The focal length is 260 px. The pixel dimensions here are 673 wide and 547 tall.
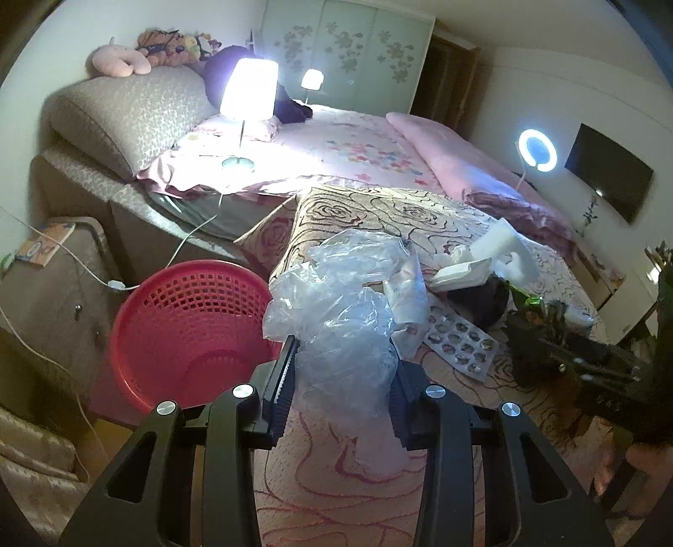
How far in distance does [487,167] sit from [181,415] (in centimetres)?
134.9

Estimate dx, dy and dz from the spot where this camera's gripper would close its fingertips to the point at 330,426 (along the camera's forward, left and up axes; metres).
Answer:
(0.016, 0.003, -0.058)

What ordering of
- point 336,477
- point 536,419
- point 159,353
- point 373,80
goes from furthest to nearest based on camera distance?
1. point 373,80
2. point 159,353
3. point 536,419
4. point 336,477

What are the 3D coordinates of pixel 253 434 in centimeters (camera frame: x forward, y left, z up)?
(6.2, 2.4, -4.4)

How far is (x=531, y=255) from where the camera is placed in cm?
23.5

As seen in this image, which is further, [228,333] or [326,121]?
[326,121]

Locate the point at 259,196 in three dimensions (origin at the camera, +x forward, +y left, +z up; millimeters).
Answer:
(671, 212, 232)

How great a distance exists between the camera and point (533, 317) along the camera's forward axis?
196 millimetres

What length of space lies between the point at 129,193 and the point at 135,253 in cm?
19.2

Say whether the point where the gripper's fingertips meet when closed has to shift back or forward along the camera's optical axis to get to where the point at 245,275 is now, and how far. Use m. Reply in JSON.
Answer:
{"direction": "forward", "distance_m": 0.174}

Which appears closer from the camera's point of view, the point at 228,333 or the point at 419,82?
the point at 228,333

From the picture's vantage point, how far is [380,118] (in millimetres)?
1974

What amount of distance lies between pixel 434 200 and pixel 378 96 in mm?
3340

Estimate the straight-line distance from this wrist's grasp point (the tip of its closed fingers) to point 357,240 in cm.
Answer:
5.8

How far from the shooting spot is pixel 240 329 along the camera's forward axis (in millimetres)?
358

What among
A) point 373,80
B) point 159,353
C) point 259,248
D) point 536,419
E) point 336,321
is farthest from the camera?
point 373,80

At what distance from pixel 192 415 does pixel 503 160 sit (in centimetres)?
333.8

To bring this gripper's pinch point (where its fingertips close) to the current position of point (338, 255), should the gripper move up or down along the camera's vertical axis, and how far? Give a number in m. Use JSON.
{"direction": "up", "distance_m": 0.047}

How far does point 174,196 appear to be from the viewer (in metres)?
0.63

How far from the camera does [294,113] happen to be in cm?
126.2

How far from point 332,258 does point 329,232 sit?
0.17 metres

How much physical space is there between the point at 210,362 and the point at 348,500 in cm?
34.3

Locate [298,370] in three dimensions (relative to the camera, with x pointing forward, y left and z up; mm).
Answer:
(101, 16, -37)

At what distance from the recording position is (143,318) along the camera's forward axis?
0.26m

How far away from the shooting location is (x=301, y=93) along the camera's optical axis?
2.79 m

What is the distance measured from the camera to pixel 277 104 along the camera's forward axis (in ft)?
3.91
